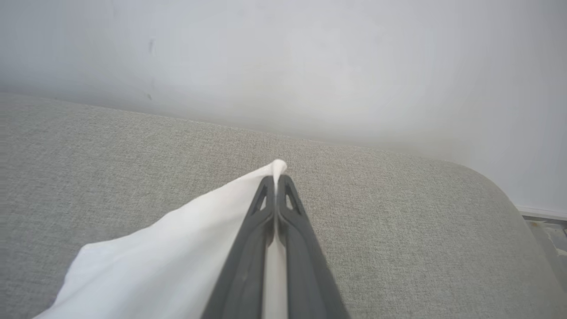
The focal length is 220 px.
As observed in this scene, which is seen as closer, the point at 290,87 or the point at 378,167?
the point at 378,167

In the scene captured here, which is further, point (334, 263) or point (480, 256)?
point (480, 256)

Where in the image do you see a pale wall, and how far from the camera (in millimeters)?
(283,66), 281 millimeters

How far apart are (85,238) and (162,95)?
0.258 m

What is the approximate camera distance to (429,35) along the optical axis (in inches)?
9.53

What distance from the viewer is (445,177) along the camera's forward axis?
0.228 metres

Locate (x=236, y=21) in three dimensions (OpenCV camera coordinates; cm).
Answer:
(-5.3, -17.2, 24.0)

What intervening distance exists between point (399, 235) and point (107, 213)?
0.695 feet

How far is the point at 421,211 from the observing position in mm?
191

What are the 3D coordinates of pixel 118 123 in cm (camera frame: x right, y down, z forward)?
(-15.3, -4.8, 19.7)

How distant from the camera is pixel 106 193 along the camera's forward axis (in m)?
0.148

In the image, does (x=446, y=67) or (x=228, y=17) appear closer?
(x=228, y=17)

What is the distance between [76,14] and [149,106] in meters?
0.134

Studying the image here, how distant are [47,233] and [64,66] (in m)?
0.292

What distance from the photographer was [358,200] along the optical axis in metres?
0.184

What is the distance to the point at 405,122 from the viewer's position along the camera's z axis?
0.345m

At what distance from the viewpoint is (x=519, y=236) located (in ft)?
0.658

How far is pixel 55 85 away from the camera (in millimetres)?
310
